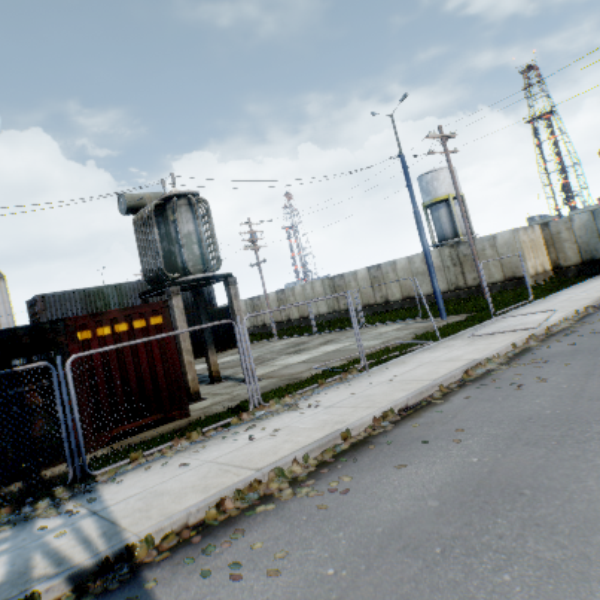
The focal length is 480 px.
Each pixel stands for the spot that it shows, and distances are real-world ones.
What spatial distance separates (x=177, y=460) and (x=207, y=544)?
3.07 m

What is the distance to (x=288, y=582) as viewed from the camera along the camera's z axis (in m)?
4.54

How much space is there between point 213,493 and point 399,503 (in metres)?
2.47

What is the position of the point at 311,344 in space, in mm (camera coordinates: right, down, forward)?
(530, 2135, 23992)

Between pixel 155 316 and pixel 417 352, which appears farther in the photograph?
pixel 417 352

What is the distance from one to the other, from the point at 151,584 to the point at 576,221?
100ft

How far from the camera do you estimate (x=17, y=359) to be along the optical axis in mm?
9757

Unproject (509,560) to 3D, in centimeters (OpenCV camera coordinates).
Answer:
(170, 210, 420)

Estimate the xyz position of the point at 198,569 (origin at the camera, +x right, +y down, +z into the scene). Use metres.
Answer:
(-1.05, 2.72, 5.09)

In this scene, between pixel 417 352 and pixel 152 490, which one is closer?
pixel 152 490

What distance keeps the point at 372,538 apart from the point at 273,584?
1.08m

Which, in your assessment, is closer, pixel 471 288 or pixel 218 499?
pixel 218 499

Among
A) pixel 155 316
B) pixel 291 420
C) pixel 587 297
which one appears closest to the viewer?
pixel 291 420

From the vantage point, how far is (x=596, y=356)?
10.2 meters

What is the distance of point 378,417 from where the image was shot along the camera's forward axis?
8.75 m

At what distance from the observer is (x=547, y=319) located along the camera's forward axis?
15.3 m

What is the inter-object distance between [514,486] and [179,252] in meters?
11.9

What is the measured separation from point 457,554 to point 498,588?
554mm

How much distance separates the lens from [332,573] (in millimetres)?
4531

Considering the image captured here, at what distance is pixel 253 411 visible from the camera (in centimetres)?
1042

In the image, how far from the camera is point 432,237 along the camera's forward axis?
2034 inches

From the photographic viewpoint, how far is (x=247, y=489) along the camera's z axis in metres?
6.73

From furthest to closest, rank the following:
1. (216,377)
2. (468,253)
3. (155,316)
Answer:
(468,253), (216,377), (155,316)
